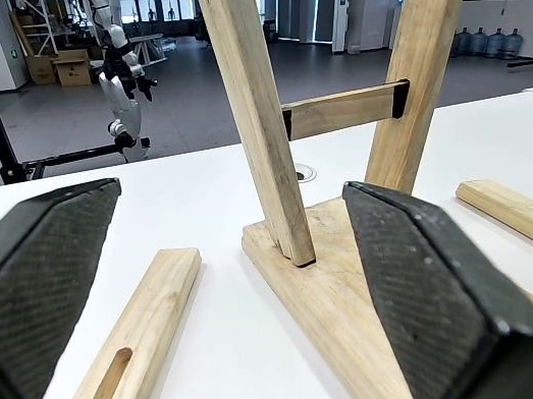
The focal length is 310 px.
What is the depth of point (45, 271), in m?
0.06
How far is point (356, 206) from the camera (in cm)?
8.9
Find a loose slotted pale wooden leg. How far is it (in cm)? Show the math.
Location: (142, 327)
Endpoints: (119, 316), (171, 346)
Size in pixels = √((171 - 119)² + (346 - 316)²) = 60 px
Actual size ≈ 4.0 cm
Distance from the camera = focal length × actual size / size in pixels = 310 × 4.0 / 60 = 20.7 cm
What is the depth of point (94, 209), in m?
0.08
